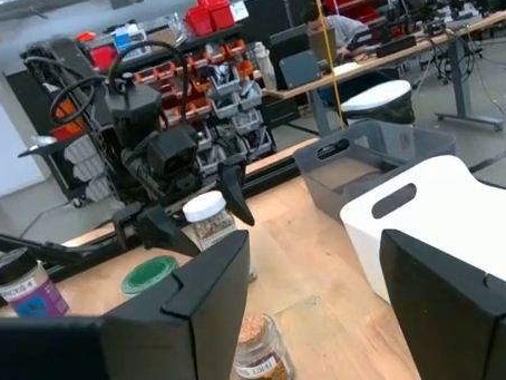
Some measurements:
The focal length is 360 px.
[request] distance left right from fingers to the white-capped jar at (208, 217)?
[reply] 8.4 cm left
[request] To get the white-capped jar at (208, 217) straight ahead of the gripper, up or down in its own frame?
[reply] down
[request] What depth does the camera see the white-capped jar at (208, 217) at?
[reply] 37.1 cm
